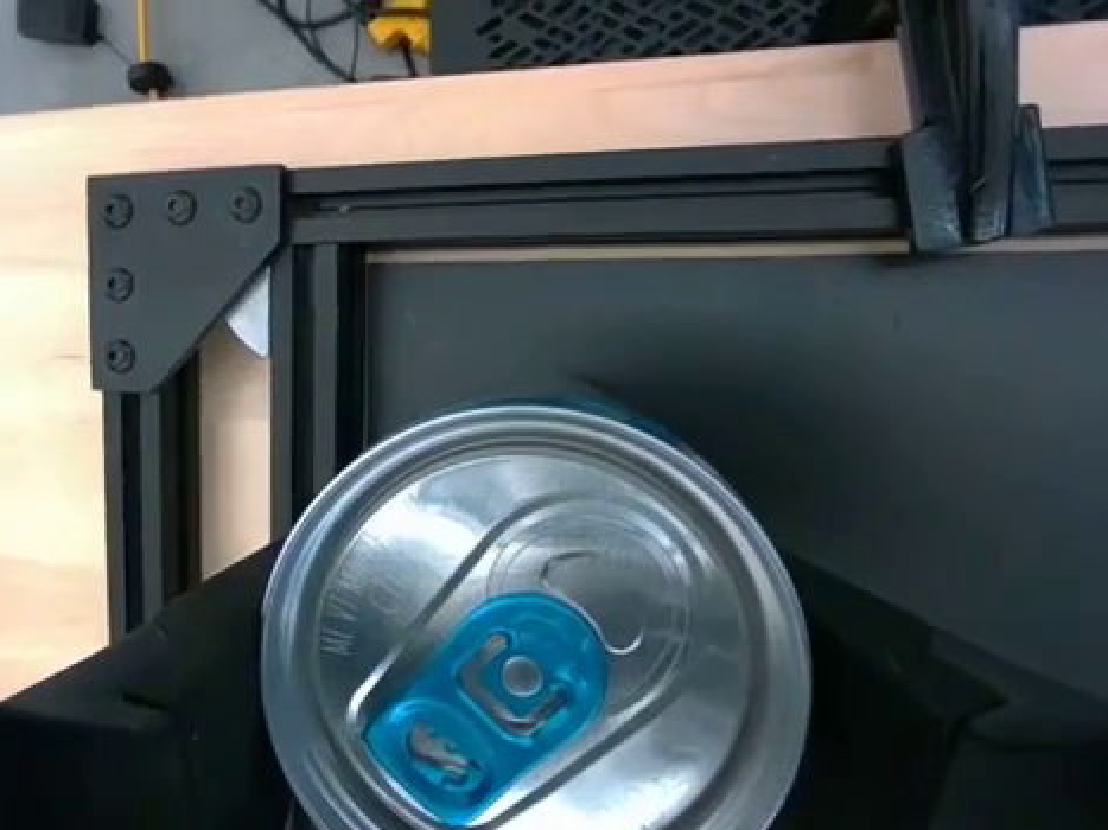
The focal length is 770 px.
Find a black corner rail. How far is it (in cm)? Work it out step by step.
Location: (188, 262)
Edges: (187, 171), (187, 354)
Span in the image = 354 − 171 = 183 px
True span ≈ 4.8 cm
Depth = focal length × true span / span in the image = 770 × 4.8 / 183 = 20.2 cm
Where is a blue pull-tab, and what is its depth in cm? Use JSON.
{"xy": [535, 641], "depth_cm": 6.8}
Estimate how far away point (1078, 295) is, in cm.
17.1
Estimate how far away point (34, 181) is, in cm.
24.2
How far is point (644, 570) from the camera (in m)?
0.069
